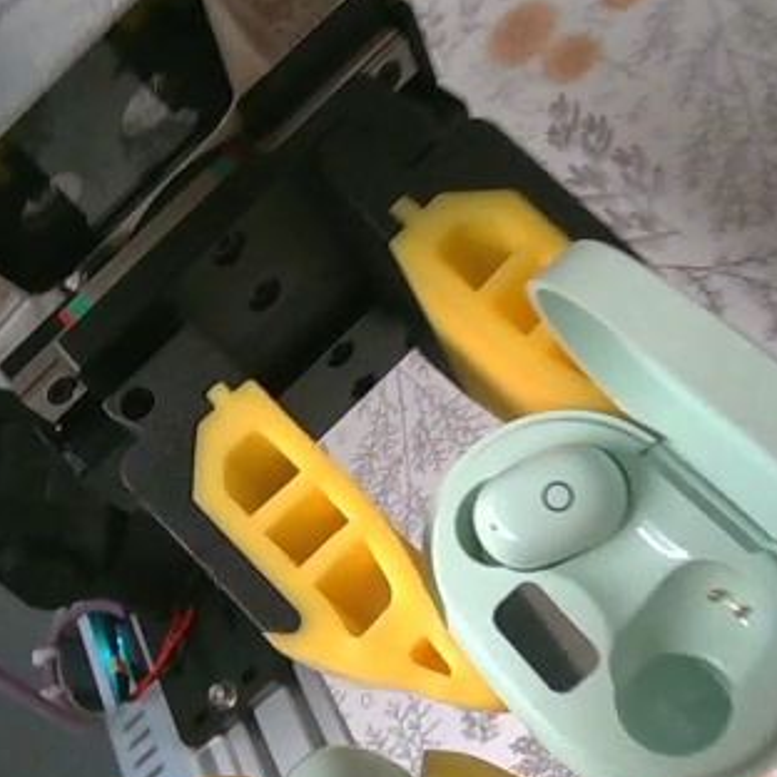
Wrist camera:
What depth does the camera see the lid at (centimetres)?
Around 9.5 cm.
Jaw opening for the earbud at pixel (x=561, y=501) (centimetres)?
I'd say 1.4 cm.
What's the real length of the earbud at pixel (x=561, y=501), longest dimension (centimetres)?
It comes to about 2.2 cm.
